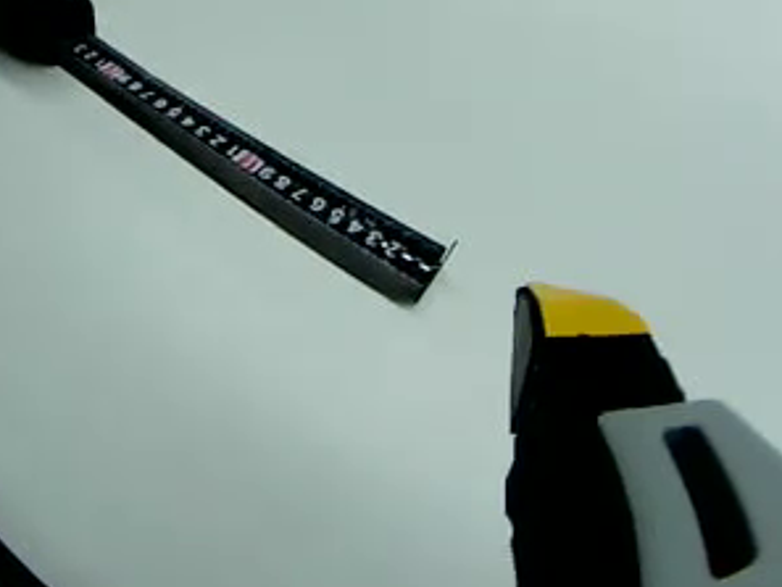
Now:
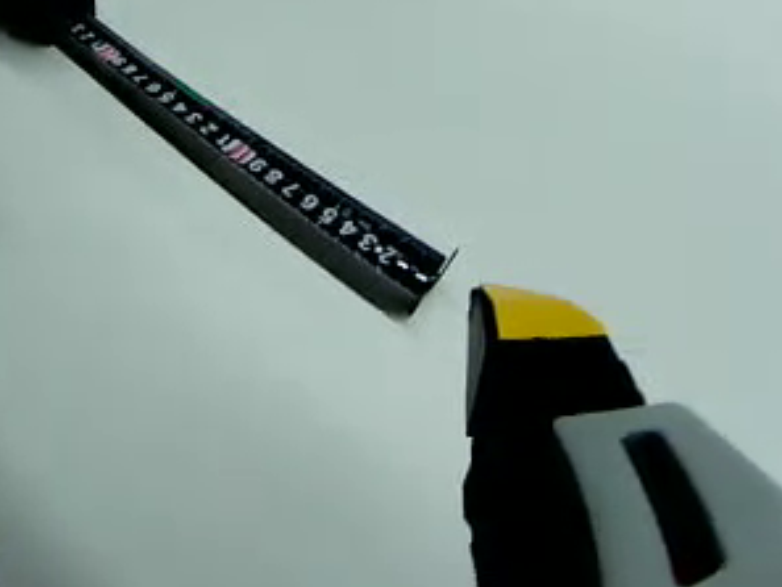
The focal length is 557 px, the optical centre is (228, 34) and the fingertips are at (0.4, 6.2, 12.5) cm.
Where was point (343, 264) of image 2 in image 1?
[354, 260]
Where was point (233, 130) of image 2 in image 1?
[241, 141]
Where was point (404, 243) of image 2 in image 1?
[407, 237]
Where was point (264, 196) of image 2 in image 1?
[275, 201]
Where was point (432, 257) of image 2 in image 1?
[434, 249]
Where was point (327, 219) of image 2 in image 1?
[335, 220]
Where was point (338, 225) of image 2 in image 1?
[345, 224]
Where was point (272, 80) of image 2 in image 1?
[267, 87]
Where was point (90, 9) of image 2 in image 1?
[91, 28]
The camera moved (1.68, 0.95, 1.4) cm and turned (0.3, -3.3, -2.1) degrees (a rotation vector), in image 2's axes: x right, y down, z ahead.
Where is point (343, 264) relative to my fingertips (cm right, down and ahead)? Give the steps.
Same point in image 1: (354, 260)
Lens distortion: large, but it has little effect on this depth
Without the rotation = (354, 260) rotated by (-0.3, 3.3, 2.1) degrees = (380, 272)
Shift in x = 380 - 343 = 37 px
Pixels from centre = 380 - 228 = 152 px
Depth = (focal length * move right - pixels from centre * move ahead) / shift = (557 * 1.68 - 152 * 1.4) / 37 = (935.76 - 212.8) / 37 = 722.96 / 37 = 19.5 cm
Right of the camera ~ 4.4 cm
Down from the camera ~ 8.7 cm
Offset = (right, down, depth) - fingertips = (4.4, 8.7, 19.5) - (0.4, 6.2, 12.5) = (4.0, 2.5, 7.0) cm
Would the fingertips close on that exact spot? no
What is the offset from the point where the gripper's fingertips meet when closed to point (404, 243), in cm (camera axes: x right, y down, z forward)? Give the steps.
Same point in image 1: (407, 237)
Lens distortion: large, but it has little effect on this depth
Without the rotation = (407, 237) rotated by (-0.3, 3.3, 2.1) degrees = (436, 252)
Shift in x = 436 - 404 = 32 px
Pixels from centre = 436 - 228 = 208 px
Depth = (focal length * move right - pixels from centre * move ahead) / shift = (557 * 1.68 - 208 * 1.4) / 32 = (935.76 - 291.2) / 32 = 644.56 / 32 = 20.1 cm
Right of the camera ~ 7.0 cm
Down from the camera ~ 8.3 cm
Offset = (right, down, depth) - fingertips = (7.0, 8.3, 20.1) - (0.4, 6.2, 12.5) = (6.6, 2.1, 7.6) cm
Would the fingertips close on that exact spot? no
